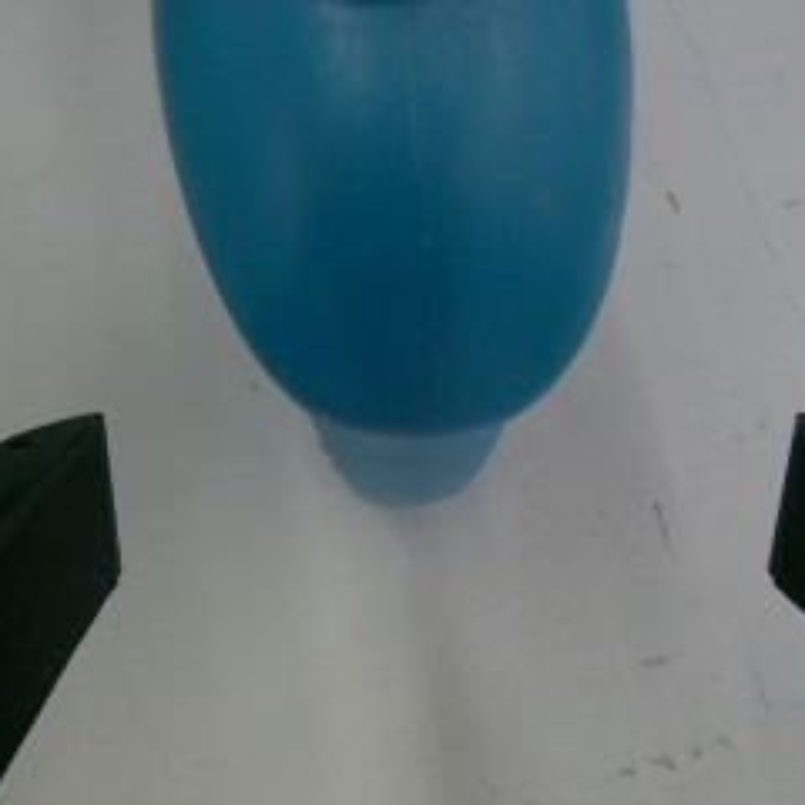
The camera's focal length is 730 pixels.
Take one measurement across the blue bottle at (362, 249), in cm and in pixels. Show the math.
Actual size ~ 4.5 cm
Edge pixels: (202, 249), (615, 249)
Size in the image = 615 - 202 = 413 px
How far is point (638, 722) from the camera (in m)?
0.210
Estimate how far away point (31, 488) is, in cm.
7.6
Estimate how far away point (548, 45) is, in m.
0.068
